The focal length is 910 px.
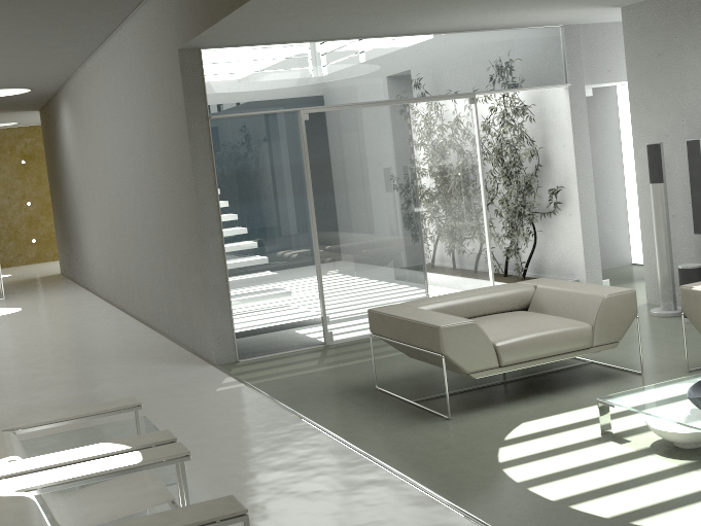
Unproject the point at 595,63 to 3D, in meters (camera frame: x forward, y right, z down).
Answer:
(9.29, 2.45, -2.01)

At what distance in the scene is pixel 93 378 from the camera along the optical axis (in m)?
7.80

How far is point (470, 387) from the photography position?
6218 millimetres

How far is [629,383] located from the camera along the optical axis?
600cm

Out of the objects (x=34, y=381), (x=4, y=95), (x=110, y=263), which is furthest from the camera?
(x=4, y=95)

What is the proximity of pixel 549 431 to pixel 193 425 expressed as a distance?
229 cm

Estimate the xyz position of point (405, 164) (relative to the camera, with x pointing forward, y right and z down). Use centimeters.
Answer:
(840, 50, -91)

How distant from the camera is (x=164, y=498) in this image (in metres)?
3.59

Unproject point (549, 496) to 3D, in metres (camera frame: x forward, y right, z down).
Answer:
(4.26, 0.90, 1.06)

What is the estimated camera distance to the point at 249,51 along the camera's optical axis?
25.5ft

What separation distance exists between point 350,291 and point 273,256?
79cm

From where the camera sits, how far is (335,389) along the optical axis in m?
6.58

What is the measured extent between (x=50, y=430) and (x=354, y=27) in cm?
396

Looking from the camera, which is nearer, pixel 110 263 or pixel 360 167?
pixel 360 167

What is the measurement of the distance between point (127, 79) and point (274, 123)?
251 cm

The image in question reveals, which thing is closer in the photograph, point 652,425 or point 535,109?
point 652,425

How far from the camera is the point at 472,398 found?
5.99 meters

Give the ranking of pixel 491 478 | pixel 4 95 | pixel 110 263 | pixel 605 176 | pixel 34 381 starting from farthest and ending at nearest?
1. pixel 4 95
2. pixel 110 263
3. pixel 605 176
4. pixel 34 381
5. pixel 491 478

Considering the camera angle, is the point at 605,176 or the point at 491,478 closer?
the point at 491,478

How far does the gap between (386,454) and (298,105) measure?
12.6 ft

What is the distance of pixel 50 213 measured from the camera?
21529 mm

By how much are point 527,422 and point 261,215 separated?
11.0ft

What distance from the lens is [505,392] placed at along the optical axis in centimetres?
606
